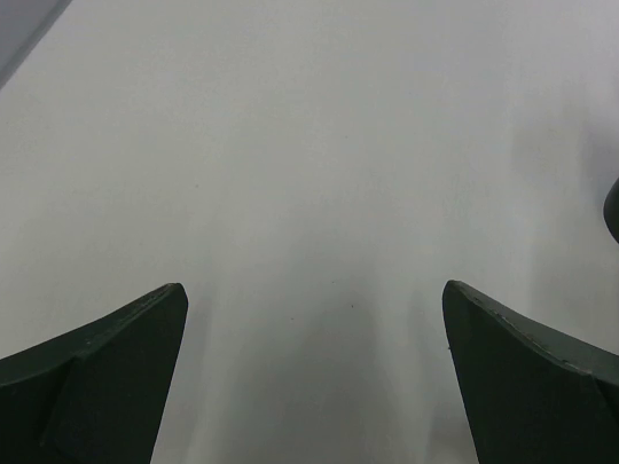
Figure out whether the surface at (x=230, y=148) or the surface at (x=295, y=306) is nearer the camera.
surface at (x=295, y=306)
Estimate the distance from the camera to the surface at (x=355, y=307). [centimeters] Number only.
19.9
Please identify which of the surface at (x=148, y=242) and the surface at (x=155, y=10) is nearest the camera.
surface at (x=148, y=242)
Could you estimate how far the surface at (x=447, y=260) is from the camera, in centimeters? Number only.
21.0
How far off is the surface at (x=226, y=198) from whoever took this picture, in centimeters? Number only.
22.4
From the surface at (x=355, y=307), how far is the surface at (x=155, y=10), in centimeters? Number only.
23.3
